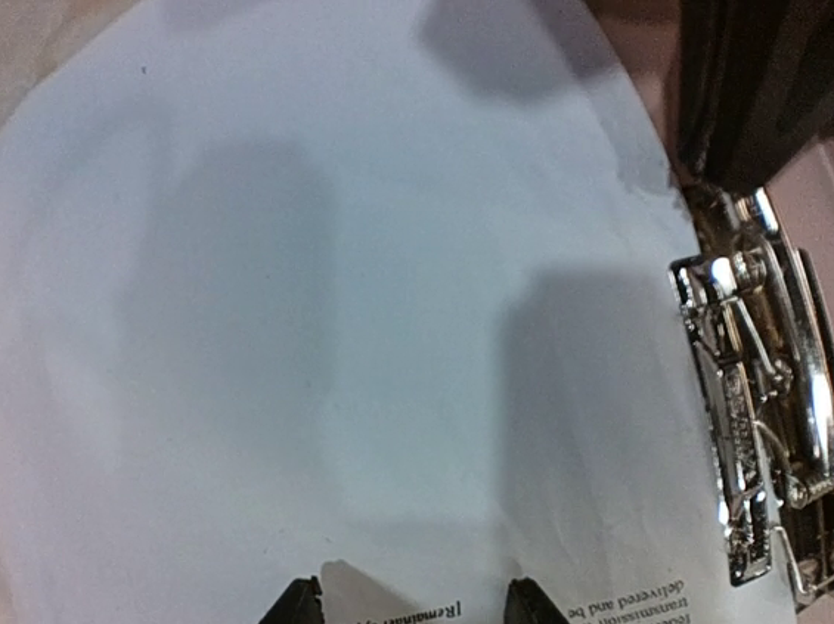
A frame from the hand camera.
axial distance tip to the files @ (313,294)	3.9 cm
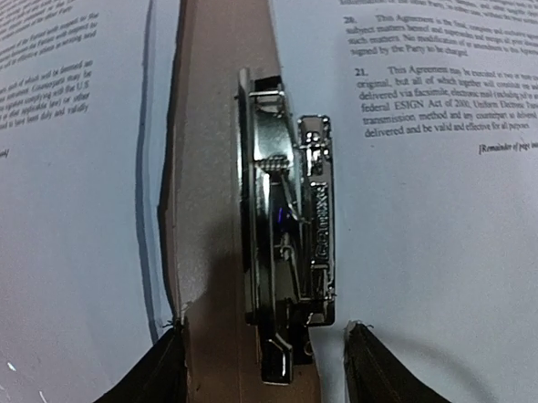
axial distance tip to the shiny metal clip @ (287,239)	1.4 cm
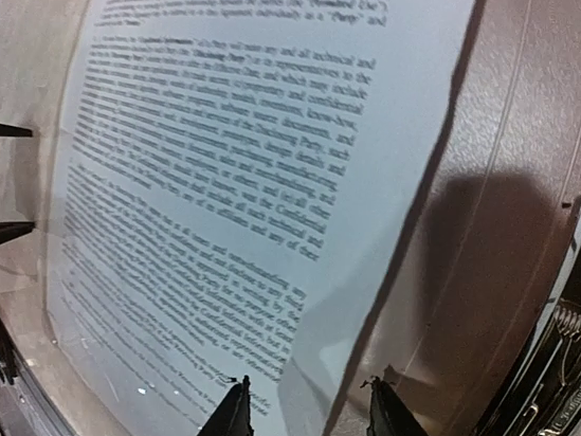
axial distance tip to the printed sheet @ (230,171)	5.1 cm
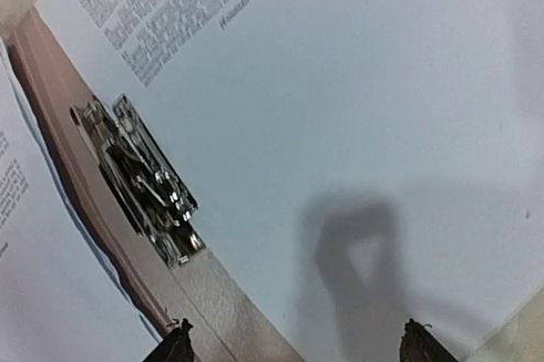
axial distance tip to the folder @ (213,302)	5.2 cm
